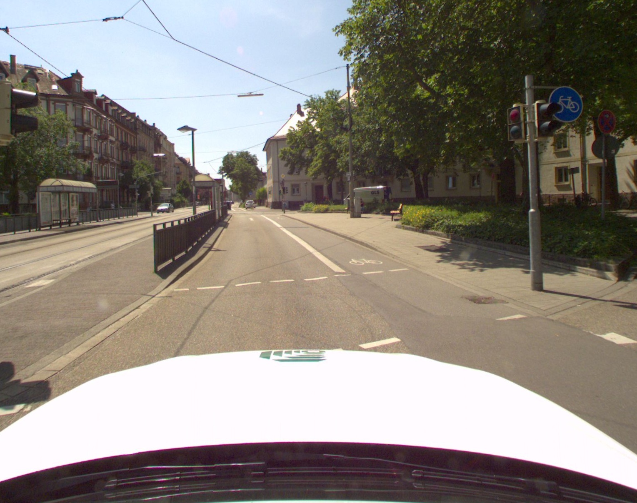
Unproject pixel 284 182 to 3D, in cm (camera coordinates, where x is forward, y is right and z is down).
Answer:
(5418, -487, -934)

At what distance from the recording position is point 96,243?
47.7 ft

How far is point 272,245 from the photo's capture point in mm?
13635

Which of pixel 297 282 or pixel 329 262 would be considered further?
pixel 329 262

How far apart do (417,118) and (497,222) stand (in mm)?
3839

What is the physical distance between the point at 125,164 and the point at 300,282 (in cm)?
7165

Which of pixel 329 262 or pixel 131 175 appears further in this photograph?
pixel 131 175

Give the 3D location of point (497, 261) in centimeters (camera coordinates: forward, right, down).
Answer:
(976, 405, 18)

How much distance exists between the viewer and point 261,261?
10.4 meters

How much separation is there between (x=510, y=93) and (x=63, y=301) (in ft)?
40.8

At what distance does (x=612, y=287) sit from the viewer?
23.7 feet

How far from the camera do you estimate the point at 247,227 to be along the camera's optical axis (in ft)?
72.8

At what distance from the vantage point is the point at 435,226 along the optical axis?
14764 mm

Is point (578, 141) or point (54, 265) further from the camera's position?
point (578, 141)

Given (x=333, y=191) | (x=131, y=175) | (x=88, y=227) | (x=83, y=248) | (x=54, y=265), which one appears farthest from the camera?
(x=131, y=175)

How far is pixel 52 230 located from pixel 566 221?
2349 cm

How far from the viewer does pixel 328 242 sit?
14481mm

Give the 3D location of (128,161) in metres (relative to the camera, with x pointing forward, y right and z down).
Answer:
(67.29, -33.61, -15.45)

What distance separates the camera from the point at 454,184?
47.6 metres

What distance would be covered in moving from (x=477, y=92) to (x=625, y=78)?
21.6 feet

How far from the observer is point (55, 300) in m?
5.92

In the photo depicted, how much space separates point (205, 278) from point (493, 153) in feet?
28.9

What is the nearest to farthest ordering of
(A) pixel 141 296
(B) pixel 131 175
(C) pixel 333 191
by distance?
(A) pixel 141 296 < (C) pixel 333 191 < (B) pixel 131 175
